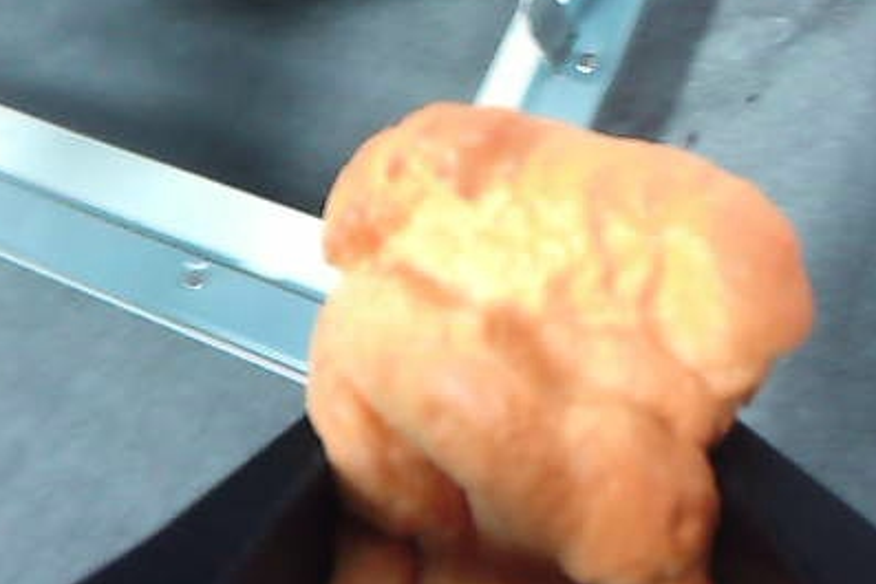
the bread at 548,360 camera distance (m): 0.097
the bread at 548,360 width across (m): 0.043
